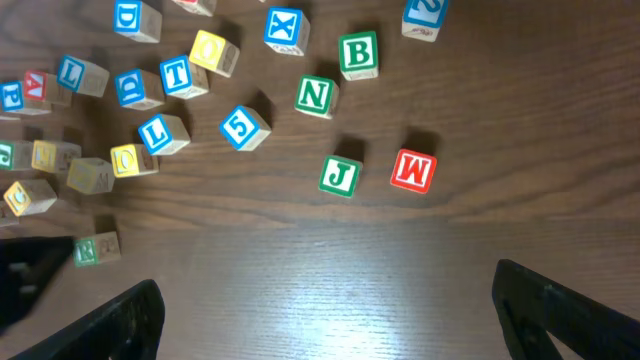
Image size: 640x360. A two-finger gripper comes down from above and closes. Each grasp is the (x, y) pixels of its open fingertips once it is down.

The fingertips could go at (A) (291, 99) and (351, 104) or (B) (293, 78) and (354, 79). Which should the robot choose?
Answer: A

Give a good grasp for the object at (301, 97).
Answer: [[293, 94], [348, 105]]

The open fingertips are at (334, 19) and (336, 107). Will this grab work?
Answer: No

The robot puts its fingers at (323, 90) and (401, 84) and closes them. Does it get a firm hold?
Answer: No

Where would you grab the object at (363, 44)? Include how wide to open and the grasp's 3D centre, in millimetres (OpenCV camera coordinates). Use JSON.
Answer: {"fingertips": [[331, 63], [390, 56]], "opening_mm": 52, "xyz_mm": [38, -104, 285]}

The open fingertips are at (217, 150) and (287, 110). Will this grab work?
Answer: Yes

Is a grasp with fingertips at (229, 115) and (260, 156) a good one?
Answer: Yes

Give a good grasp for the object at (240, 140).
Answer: [[232, 148], [270, 110]]

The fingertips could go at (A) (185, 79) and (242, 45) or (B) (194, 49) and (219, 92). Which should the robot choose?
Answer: B

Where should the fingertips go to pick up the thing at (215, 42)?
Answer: [[177, 102], [234, 35]]

